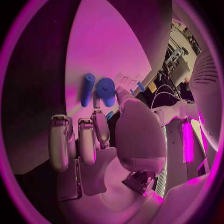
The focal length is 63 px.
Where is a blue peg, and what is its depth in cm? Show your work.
Pixel: (87, 88)
Edges: (84, 107), (90, 73)
Size in pixels = sqrt((90 - 84)**2 + (107 - 73)**2) = 35 px
Physical size ~ 5.0 cm
Depth = focal length * physical size / size in pixels = 63 * 5.0 / 35 = 9.0 cm
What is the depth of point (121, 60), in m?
0.102
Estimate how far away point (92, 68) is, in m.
0.079
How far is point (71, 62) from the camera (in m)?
0.052
